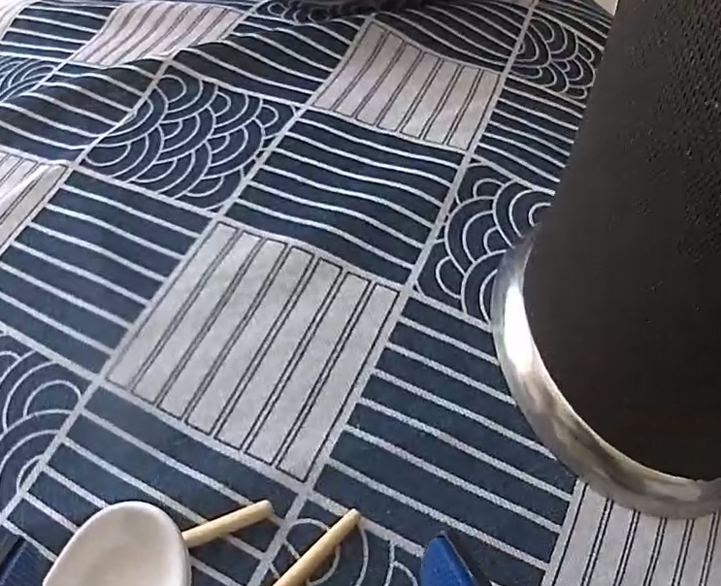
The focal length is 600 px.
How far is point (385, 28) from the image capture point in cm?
28.8

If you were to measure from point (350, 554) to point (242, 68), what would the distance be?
221 mm

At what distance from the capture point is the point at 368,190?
224 mm

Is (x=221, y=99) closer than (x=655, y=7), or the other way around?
(x=655, y=7)

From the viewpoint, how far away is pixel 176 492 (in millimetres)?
153

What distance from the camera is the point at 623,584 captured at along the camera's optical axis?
0.481ft

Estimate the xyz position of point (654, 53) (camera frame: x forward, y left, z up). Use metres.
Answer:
(0.102, -0.060, 0.049)

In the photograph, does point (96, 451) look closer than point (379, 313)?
Yes

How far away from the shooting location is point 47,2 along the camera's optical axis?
321mm

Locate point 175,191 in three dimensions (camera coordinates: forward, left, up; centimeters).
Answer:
(22.1, 7.0, 4.0)

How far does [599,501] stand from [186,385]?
0.13 m

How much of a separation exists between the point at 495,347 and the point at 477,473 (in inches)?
1.68

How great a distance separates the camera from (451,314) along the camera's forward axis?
0.20 m

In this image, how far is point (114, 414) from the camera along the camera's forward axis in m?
0.17

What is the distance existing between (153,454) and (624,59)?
0.525 ft

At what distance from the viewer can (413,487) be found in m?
0.16

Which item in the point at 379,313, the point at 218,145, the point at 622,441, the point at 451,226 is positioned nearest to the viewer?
the point at 622,441

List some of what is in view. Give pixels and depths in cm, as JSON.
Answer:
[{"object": "tablecloth", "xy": [228, 325], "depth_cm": 18.7}]
